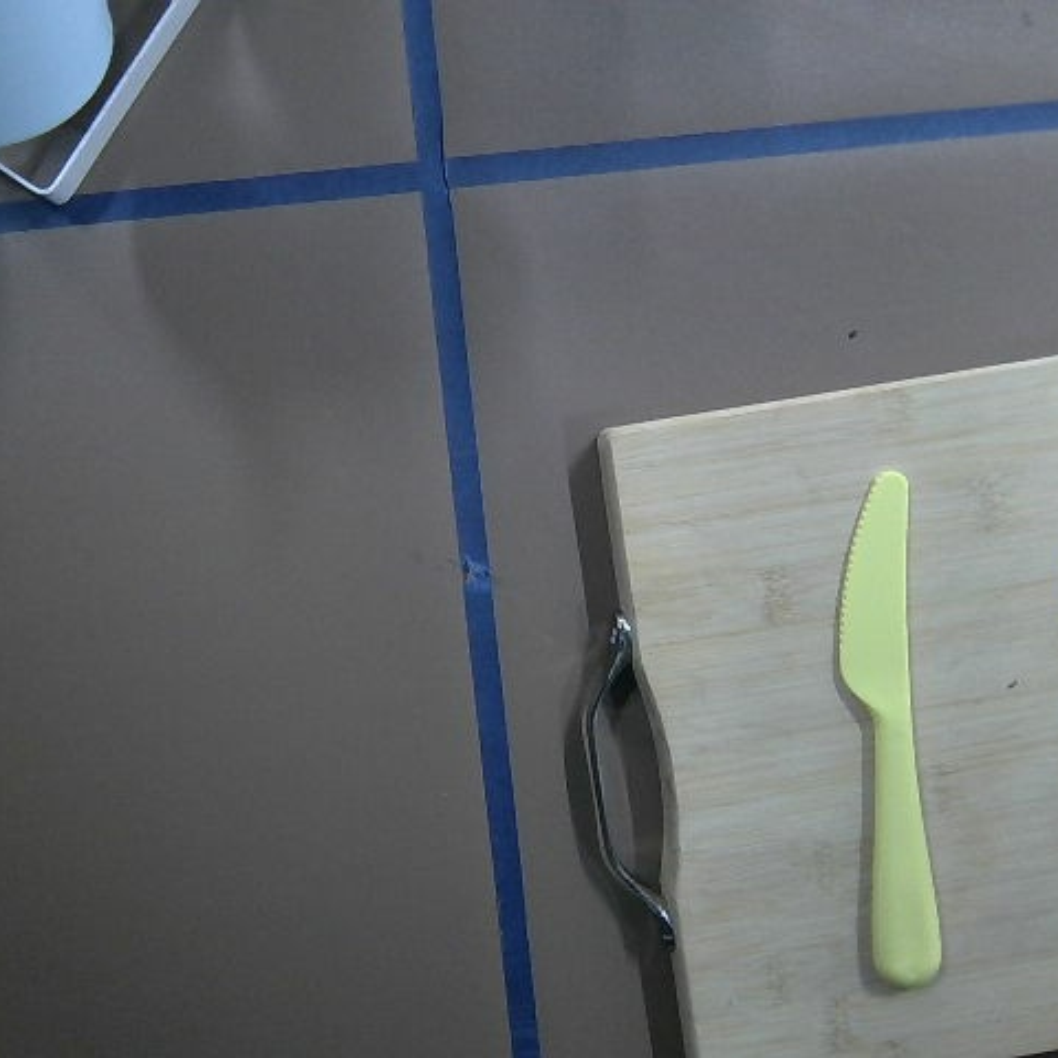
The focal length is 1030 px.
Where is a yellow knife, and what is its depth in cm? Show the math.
Pixel: (889, 748)
Edge pixels: (866, 491), (902, 988)
Size in pixels = √((902 - 866)² + (988 - 491)²) = 498 px
Physical size ≈ 17.1 cm
Depth = focal length · physical size / size in pixels = 1030 · 17.1 / 498 = 35.4 cm
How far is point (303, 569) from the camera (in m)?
0.348
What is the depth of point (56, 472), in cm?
34.2
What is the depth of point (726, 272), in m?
0.348
